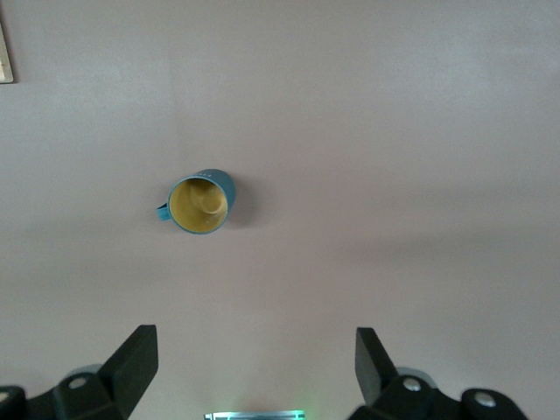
- Along the viewing direction, how far away is the cup at (199, 204)? Measure in inches. A rough figure will do.
- 22 in.
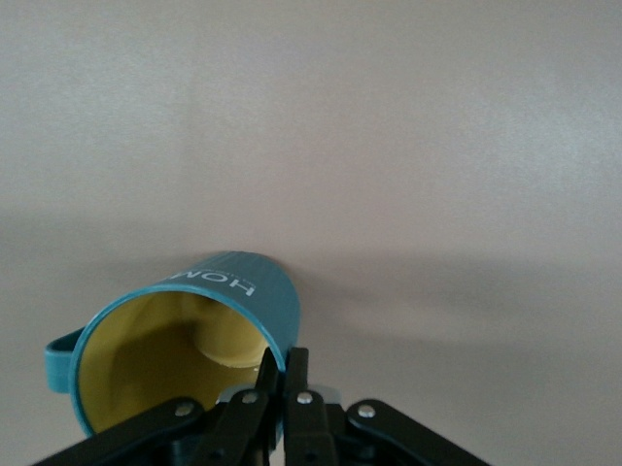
- Along the viewing direction, how far away is the cup at (185, 335)? Measure in inches. A rough figure will do.
- 9 in.
